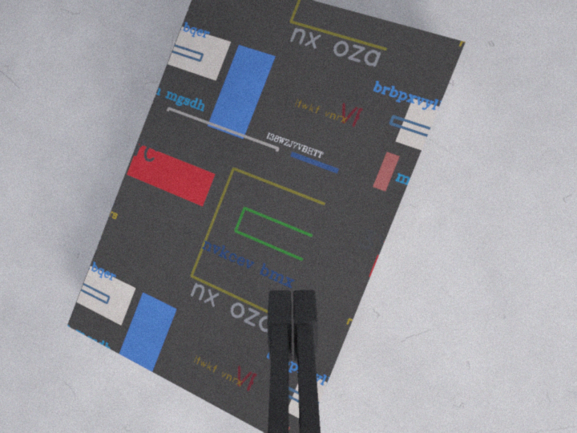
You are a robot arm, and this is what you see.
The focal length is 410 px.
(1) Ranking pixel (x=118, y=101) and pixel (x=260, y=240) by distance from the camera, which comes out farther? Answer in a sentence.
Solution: Of the two, pixel (x=118, y=101) and pixel (x=260, y=240), the farther is pixel (x=118, y=101).
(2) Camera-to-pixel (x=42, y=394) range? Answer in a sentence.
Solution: From the viewpoint of this photo, pixel (x=42, y=394) is 23.6 centimeters away.
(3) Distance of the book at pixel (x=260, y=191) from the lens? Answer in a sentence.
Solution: Looking through the camera, the book at pixel (x=260, y=191) is about 19.1 centimeters away.
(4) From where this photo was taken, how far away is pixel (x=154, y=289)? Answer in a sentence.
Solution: Pixel (x=154, y=289) is at a depth of 20.0 centimeters.
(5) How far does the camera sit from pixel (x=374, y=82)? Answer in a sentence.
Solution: The photo places pixel (x=374, y=82) at a depth of 18.2 centimeters.
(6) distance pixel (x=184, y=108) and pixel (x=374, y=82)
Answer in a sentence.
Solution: The distance from pixel (x=184, y=108) to pixel (x=374, y=82) is 9.1 centimeters.
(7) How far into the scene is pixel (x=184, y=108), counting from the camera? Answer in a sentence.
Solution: Seen from the camera, pixel (x=184, y=108) lies at a depth of 20.2 centimeters.
